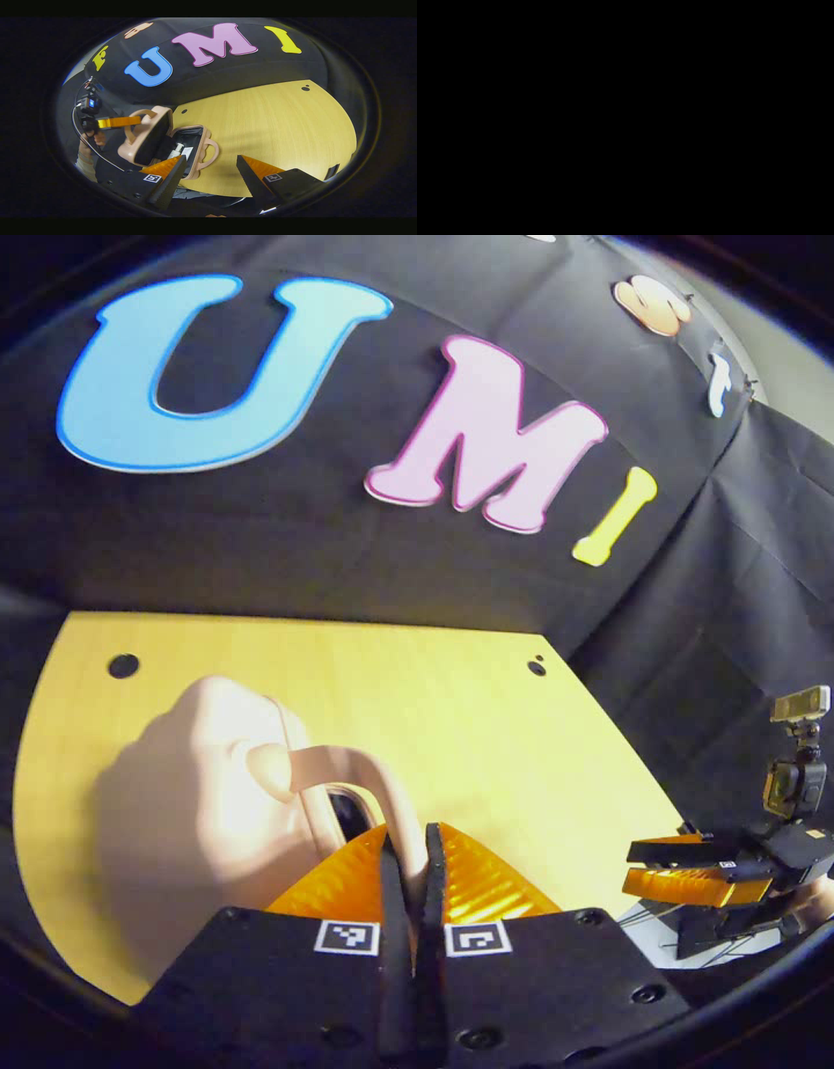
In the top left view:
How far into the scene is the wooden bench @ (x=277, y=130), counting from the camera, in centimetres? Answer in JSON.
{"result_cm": 31.2}
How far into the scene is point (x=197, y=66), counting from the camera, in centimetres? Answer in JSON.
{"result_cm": 46.5}
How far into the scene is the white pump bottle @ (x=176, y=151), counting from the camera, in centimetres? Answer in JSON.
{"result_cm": 45.5}
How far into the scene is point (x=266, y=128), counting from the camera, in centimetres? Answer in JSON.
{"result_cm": 34.5}
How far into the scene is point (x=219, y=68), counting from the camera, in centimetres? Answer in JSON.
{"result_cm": 47.2}
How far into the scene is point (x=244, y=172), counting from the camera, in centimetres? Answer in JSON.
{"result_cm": 11.3}
